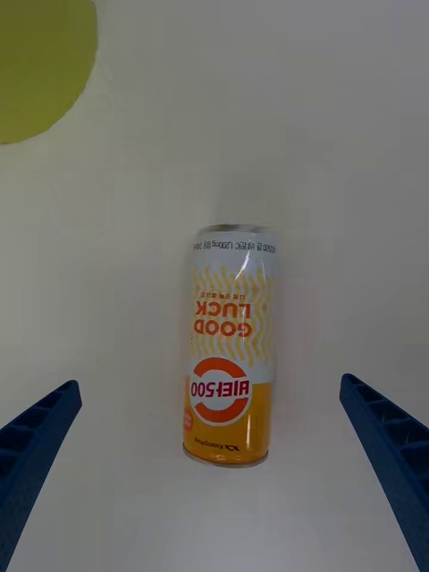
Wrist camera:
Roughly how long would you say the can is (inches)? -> 5.2
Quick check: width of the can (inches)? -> 1.9
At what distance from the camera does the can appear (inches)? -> 7.6
